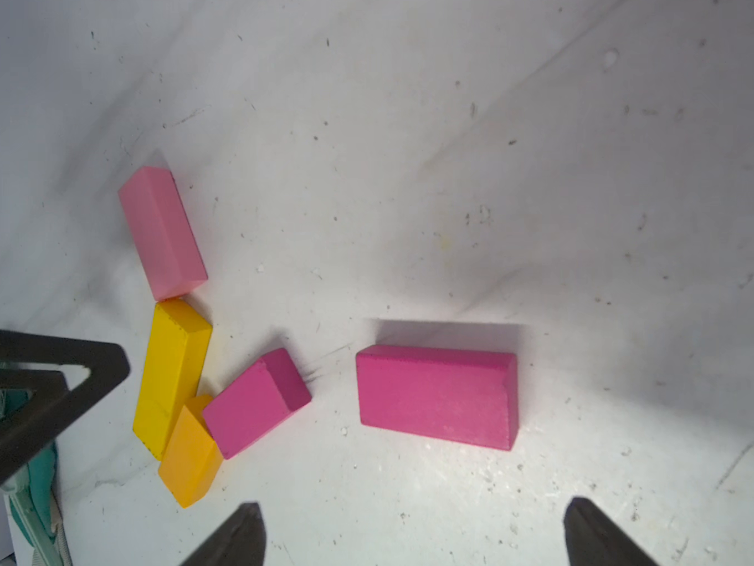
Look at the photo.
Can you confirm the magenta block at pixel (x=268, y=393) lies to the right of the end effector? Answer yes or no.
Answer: no
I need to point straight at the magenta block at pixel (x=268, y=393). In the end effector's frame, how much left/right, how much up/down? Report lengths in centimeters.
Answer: The sideways and vertical offset from the gripper's axis to the magenta block at pixel (x=268, y=393) is 6.8 centimeters to the left and 2.3 centimeters down.
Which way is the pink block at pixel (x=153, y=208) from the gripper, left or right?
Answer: The pink block at pixel (x=153, y=208)? left.
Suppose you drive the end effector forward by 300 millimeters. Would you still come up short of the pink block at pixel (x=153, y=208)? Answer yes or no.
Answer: no
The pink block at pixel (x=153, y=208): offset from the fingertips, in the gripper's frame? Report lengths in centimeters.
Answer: The TCP reaches the pink block at pixel (x=153, y=208) after a tool-frame translation of 13.6 centimeters to the left, 4.4 centimeters up and 13.2 centimeters forward.
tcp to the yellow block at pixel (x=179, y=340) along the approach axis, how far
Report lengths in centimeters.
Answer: Close to 10.7 centimeters.
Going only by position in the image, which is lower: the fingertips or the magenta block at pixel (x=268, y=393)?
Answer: In the image, the fingertips appear lower than the magenta block at pixel (x=268, y=393).
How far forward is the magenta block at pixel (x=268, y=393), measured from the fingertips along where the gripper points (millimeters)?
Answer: The magenta block at pixel (x=268, y=393) is 76 millimeters ahead.
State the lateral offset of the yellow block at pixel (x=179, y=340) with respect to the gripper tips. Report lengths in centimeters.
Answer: For the yellow block at pixel (x=179, y=340): 12.5 centimeters to the left.
